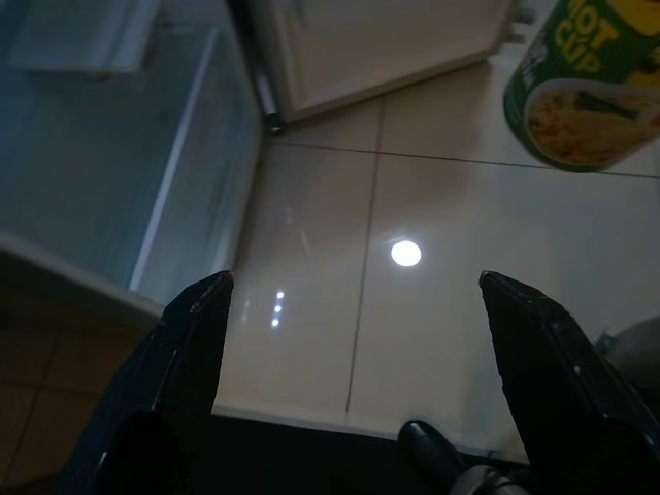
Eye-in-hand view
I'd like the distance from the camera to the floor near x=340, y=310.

About 74.0 centimeters from the camera.

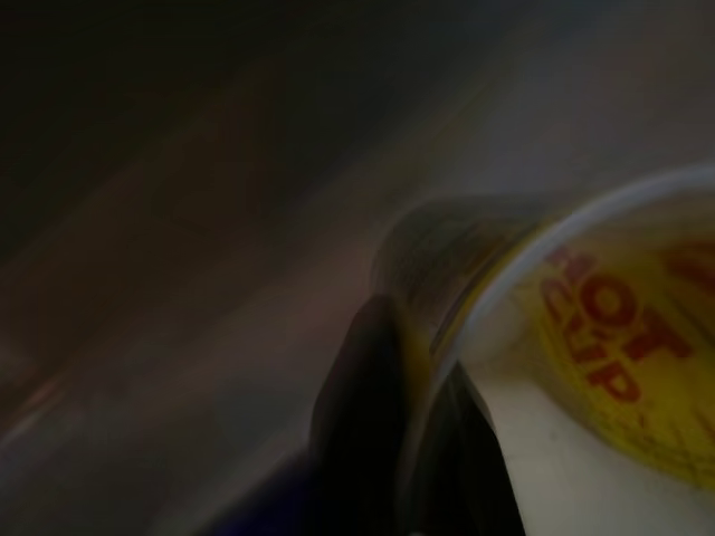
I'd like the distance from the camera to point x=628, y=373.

About 11.2 centimeters from the camera.

